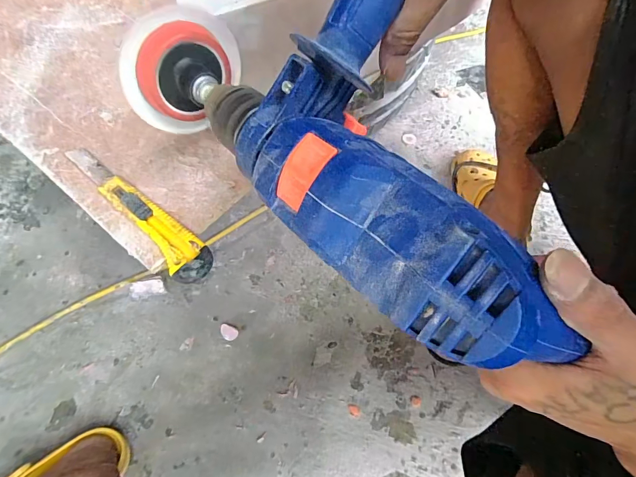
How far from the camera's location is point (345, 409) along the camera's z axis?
0.550 m

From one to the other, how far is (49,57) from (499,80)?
0.539m

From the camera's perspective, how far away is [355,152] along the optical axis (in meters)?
0.171

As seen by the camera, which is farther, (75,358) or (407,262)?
(75,358)

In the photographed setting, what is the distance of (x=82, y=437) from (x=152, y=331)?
15.9 centimetres

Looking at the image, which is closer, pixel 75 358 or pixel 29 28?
pixel 29 28

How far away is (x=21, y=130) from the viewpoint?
1.304 ft

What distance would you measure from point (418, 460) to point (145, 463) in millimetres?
381

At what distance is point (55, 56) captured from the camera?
44.7 centimetres

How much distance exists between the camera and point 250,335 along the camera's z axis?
0.588 meters

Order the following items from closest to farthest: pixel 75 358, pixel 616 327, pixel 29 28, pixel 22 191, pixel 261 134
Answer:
pixel 616 327
pixel 261 134
pixel 29 28
pixel 75 358
pixel 22 191

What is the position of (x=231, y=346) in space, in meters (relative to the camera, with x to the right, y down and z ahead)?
(-0.137, 0.171, 0.583)

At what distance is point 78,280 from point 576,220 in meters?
0.715

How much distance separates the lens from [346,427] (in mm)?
541

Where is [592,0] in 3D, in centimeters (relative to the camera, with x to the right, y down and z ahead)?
(24.6, -21.3, 33.1)

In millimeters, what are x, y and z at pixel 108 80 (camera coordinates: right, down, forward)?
(-245, -184, 433)

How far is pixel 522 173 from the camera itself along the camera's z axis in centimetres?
50.2

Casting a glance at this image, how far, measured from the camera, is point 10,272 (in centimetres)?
61.3

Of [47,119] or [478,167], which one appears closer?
[47,119]

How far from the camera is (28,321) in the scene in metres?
0.580

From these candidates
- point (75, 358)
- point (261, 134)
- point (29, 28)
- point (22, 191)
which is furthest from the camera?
point (22, 191)

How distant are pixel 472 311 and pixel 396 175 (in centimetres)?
6.5

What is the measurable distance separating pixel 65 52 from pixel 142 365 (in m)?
0.438
